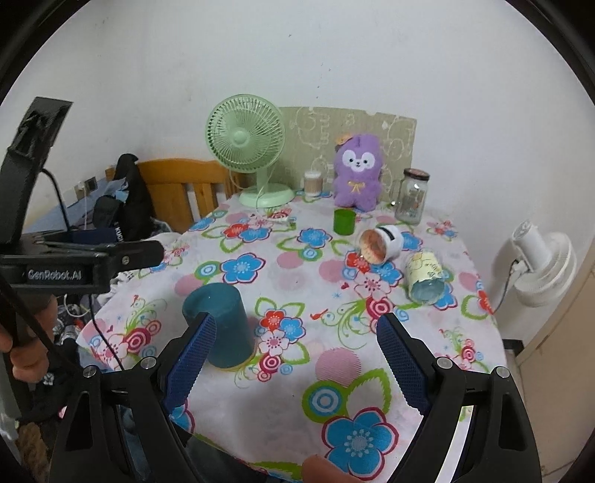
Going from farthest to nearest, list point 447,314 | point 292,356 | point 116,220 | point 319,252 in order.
point 116,220, point 319,252, point 447,314, point 292,356

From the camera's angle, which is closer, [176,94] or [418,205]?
[418,205]

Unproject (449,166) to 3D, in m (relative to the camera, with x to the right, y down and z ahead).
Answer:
(0.480, -0.274, 0.559)

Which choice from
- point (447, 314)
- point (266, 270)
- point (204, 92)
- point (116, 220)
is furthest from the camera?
point (116, 220)

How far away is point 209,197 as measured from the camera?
0.859 metres

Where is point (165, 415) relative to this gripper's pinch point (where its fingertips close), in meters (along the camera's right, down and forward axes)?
(-0.040, 0.012, -0.082)

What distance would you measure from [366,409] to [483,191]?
2.456 feet

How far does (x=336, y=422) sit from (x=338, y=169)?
0.609m

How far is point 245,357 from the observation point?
0.850 ft

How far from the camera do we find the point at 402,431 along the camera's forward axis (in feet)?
0.587

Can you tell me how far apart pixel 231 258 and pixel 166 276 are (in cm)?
14.1

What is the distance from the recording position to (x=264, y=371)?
0.259 meters

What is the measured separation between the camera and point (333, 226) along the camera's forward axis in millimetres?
555

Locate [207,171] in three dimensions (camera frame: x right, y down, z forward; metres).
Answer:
(-0.337, -0.312, 0.786)

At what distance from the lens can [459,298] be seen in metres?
0.341

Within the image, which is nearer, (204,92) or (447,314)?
(447,314)

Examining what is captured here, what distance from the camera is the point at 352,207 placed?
0.649 m

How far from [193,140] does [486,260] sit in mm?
1250

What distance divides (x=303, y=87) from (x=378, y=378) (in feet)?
2.448

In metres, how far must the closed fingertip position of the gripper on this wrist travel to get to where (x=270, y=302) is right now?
0.235

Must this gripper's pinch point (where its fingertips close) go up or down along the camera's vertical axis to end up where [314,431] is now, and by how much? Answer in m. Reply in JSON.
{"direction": "down", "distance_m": 0.156}

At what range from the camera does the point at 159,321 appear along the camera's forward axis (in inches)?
12.36

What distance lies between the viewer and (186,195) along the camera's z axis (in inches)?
35.94

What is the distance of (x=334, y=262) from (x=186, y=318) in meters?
0.301

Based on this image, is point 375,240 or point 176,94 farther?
point 176,94

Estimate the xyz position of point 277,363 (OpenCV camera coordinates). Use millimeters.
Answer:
(-23, 139, 268)

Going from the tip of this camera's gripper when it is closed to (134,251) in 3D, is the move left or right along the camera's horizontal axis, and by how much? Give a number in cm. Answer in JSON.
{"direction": "left", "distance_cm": 10.3}
